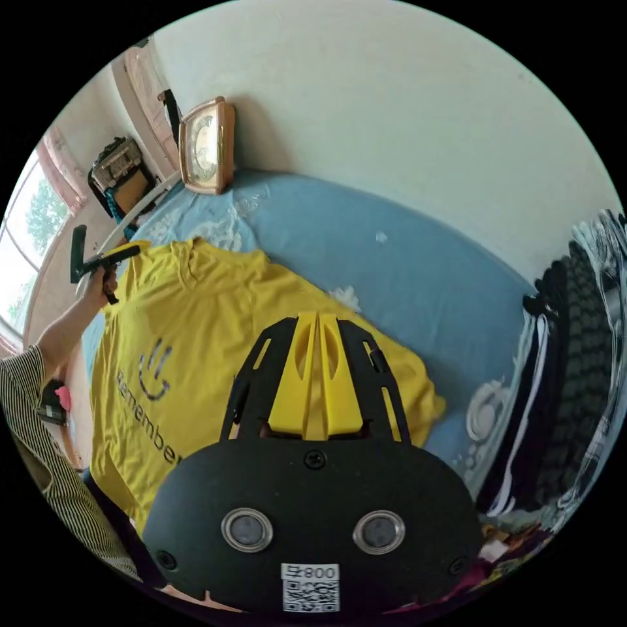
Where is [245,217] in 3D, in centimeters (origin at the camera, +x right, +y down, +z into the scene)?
(-17.9, -25.7, 40.5)

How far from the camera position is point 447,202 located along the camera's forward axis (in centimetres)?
28.4

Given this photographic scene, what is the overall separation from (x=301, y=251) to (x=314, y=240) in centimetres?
3.5

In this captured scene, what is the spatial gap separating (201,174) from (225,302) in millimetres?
647

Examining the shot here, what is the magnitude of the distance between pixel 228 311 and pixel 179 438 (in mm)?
247

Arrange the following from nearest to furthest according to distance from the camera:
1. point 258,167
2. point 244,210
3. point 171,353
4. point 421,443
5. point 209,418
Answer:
point 421,443
point 209,418
point 171,353
point 244,210
point 258,167

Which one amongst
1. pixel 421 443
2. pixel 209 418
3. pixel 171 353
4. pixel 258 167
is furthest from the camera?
pixel 258 167

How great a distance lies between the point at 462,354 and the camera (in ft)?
0.739

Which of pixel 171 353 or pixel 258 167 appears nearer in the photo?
pixel 171 353

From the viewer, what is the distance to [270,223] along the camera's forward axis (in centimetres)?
38.0

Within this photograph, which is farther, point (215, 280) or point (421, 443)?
point (215, 280)

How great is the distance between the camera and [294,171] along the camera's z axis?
0.462 m

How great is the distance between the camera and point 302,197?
0.403 m

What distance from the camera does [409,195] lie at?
1.090ft

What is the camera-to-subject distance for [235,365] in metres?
0.260

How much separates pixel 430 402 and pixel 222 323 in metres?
0.341

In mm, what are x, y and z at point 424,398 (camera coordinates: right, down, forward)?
(142, 103, 199)

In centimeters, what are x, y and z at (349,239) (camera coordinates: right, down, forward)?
(6.4, -15.2, 32.8)

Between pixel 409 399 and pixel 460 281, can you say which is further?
pixel 460 281

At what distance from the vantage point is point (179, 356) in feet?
0.921

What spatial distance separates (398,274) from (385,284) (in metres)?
0.033

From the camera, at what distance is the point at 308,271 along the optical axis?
0.314 m

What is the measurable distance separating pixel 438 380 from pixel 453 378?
27 millimetres
